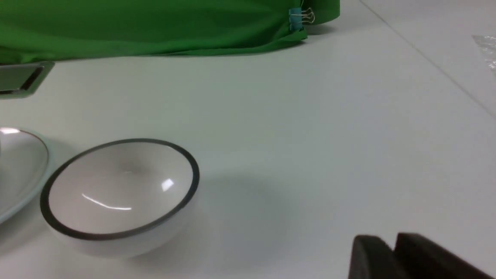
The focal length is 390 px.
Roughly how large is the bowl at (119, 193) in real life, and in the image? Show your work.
True size: about 11.1 cm
Opposite edges: (40, 198), (196, 198)
Size in pixels = 196 - 40 = 156 px
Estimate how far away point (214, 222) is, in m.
0.33
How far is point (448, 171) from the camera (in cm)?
37.2
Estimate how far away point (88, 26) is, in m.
0.60
